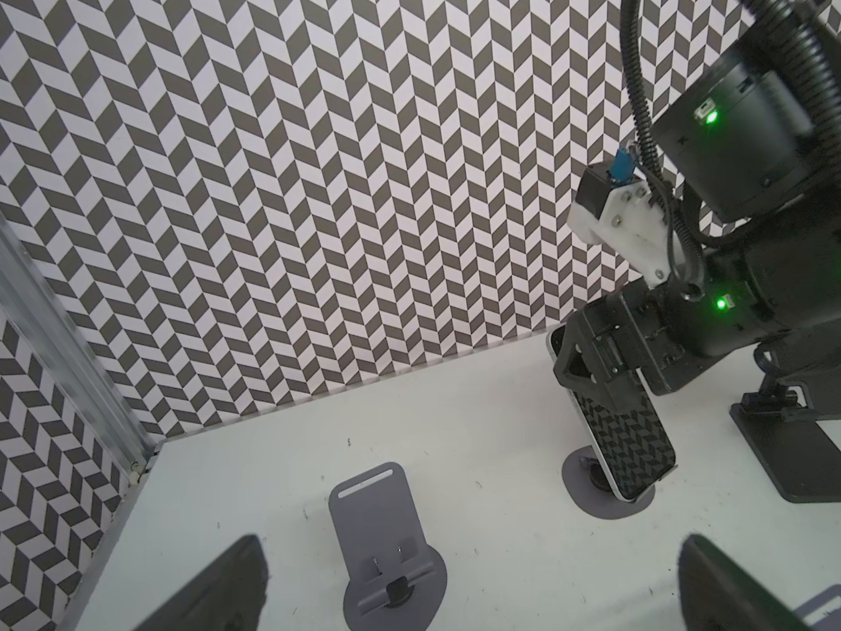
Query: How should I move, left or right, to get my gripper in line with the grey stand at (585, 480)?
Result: right
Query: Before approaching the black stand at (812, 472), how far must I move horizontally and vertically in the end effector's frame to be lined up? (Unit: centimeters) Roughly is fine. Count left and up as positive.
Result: -32, -20
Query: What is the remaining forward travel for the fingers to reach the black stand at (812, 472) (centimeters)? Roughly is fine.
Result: 21
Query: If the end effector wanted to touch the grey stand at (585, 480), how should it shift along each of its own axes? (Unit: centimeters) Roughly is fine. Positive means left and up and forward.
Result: -13, -23, 23
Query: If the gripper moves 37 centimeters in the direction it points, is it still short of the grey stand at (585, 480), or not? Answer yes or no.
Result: No
